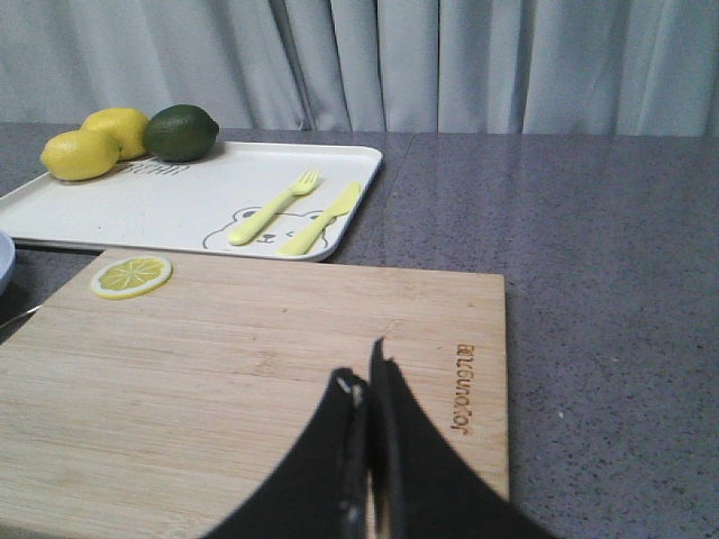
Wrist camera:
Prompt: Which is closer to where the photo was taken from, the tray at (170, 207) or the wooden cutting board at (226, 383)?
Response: the wooden cutting board

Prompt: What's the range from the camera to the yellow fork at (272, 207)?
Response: 542 mm

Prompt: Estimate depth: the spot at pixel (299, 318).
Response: 375 mm

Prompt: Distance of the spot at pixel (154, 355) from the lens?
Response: 351 mm

